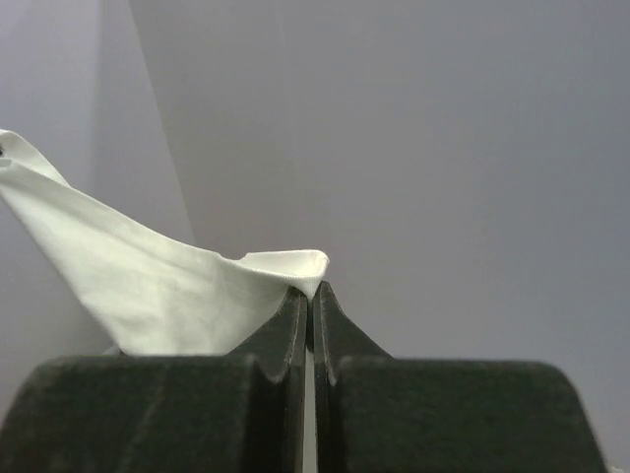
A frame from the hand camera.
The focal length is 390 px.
In this image, is point column 201, row 209 over 140 centimetres away from the camera? True or false? -> False
In this image, is point column 553, row 337 over 100 centimetres away from the camera? True or false? -> False
In this image, is point column 246, row 43 over 100 centimetres away from the camera? True or false? -> False
In this image, is point column 9, row 358 over 46 centimetres away from the camera? True or false? -> True
In this image, is point column 230, row 165 over 160 centimetres away from the camera? True or false? -> False
In this image, is point column 365, row 341 over 4 centimetres away from the camera? True or false? -> True
depth of point column 255, row 191
Roughly is fine. Don't use digits. -> Eighty-eight centimetres
